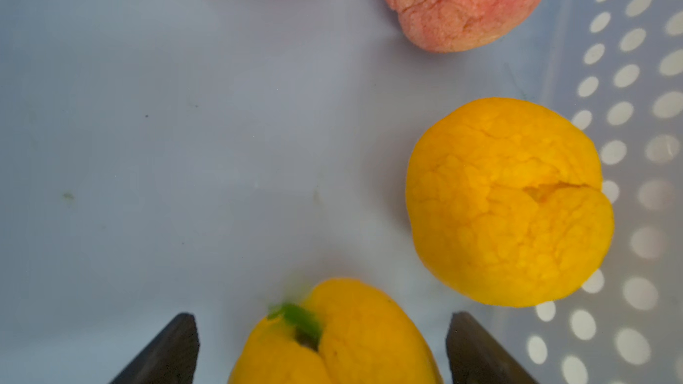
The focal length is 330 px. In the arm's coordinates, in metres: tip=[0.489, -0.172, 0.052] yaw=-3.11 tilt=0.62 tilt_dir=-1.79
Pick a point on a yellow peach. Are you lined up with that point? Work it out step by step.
Yellow peach: at (336, 374)
Spot straight below the gripper: (324, 333)
Error right in the picture ≈ 0.000 m
Error up in the picture ≈ -0.002 m
Picture right, in the arm's axes = (cos(yaw), sin(yaw)) = (cos(-3.11), sin(-3.11)) = (-1.000, -0.032)
Picture up, in the arm's axes = (-sin(yaw), cos(yaw)) = (0.032, -1.000)
Move = error right × picture right + error up × picture up = 0.000 × (-1.000, -0.032) + (-0.002) × (0.032, -1.000) = (0.000, 0.002) m
New position = tip + move = (0.489, -0.172) + (0.000, 0.002) = (0.489, -0.170) m
Distance to move = √(0.000² + 0.002²) = 0.002 m
Lined up (within 0.02 m)? 0.002 < 0.02, so yes
